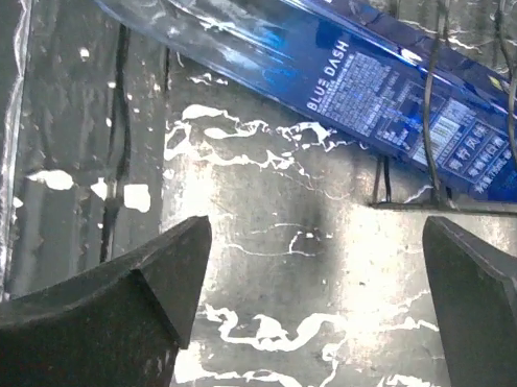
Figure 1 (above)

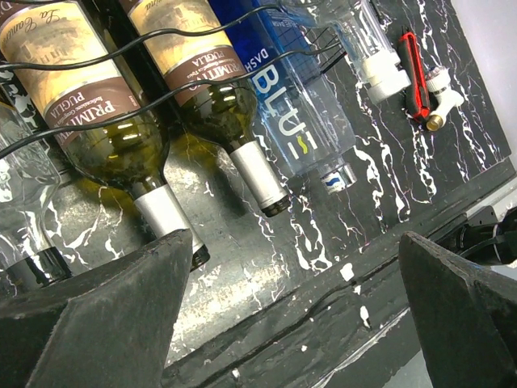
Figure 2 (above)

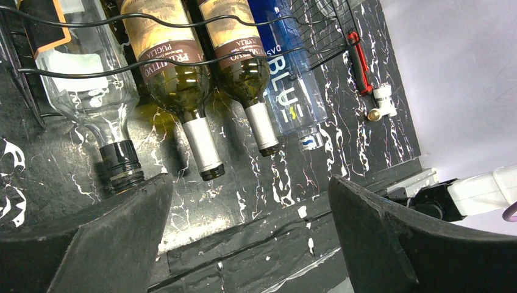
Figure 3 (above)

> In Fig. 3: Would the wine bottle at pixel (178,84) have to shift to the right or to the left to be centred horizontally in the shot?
right
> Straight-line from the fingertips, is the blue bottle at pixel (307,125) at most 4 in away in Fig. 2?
nope
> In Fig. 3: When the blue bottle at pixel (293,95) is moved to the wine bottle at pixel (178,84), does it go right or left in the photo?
left
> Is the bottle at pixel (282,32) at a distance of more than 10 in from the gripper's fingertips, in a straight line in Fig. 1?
nope
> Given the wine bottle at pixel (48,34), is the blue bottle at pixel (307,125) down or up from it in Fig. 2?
down
